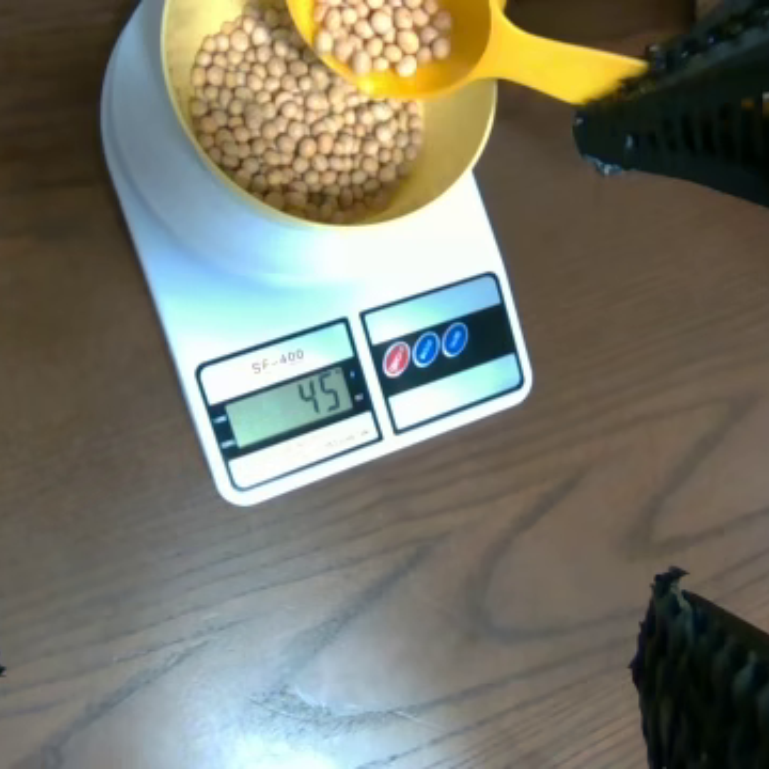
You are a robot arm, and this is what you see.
How far is the white scale at [344, 334] beyond where the jaws currently end, along the gripper axis? Give it in cm. Answer in JSON.
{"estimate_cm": 20.2}
What is the full left/right, up/down, forward/back move of the jaws toward the pale yellow bowl at [458, 114]? Give it in cm. Answer in JSON. Count right and up and forward as positive.
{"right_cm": 5.3, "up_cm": 4.9, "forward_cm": 21.3}
left/right distance from the fingertips to the display at [297, 404]
Give it in cm. Answer in JSON. Positive means right.
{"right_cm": -0.9}
Find the distance between the display at [297, 404] and the camera. Give it in cm. Answer in JSON.
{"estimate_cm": 29.1}
